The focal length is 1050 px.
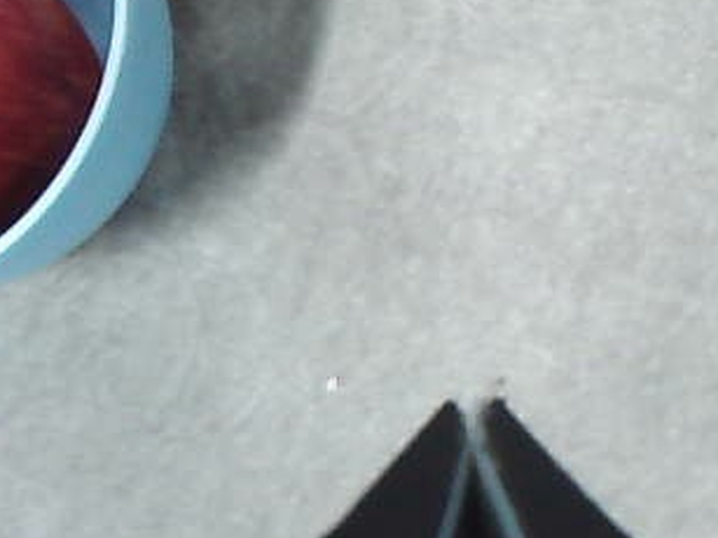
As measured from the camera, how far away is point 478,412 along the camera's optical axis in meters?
0.24

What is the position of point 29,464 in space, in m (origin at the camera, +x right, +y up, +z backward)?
(-0.082, -0.049, -0.281)

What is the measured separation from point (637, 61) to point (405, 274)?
7.5 cm

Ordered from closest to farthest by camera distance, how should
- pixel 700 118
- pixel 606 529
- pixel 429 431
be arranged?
pixel 606 529 < pixel 429 431 < pixel 700 118

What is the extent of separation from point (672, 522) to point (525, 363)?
0.156ft

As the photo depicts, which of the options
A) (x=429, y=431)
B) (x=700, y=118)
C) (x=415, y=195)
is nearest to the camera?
(x=429, y=431)

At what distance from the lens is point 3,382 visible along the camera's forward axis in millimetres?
287

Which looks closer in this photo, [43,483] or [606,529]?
[606,529]

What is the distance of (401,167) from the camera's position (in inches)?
10.18

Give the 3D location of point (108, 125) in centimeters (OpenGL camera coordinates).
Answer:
(-5.2, 3.0, -22.8)

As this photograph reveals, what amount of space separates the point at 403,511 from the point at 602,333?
146 millimetres

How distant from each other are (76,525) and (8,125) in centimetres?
10.2

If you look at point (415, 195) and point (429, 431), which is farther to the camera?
point (415, 195)

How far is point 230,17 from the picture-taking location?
0.28m

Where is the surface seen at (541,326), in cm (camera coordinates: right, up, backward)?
(4.2, -1.3, -24.2)

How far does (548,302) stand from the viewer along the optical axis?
0.794ft

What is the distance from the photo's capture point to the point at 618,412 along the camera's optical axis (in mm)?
234

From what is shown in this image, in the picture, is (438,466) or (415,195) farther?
(415,195)

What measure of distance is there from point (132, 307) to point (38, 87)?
0.06 metres

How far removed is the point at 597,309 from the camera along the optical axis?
0.781 feet

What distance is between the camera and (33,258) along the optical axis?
0.791 ft

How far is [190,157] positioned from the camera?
0.28m

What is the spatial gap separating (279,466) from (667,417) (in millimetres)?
93
